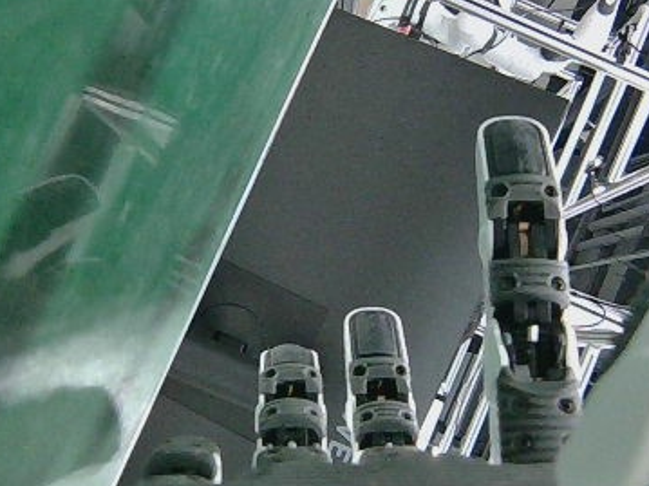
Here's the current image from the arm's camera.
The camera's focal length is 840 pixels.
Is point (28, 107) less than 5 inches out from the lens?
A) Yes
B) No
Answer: A
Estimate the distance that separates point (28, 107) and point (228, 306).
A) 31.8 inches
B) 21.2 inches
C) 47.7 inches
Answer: B
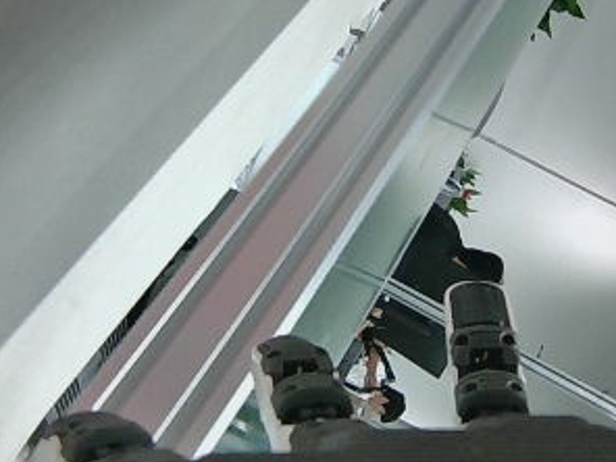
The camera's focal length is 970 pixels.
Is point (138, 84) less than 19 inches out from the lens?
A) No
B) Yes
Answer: A
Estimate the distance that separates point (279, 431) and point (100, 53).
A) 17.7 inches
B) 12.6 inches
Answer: A
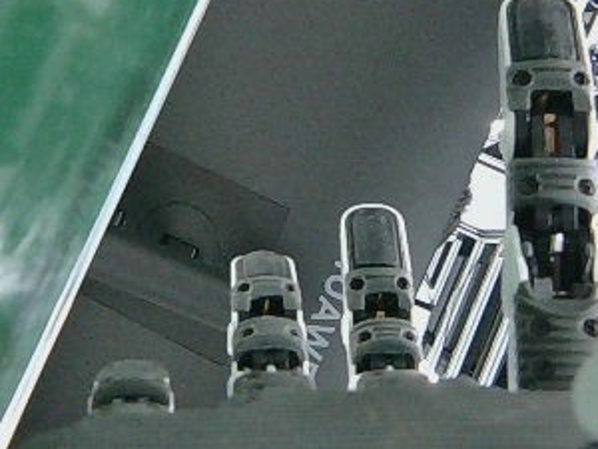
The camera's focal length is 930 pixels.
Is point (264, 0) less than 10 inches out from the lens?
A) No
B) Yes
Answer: A
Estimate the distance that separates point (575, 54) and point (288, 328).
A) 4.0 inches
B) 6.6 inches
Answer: A
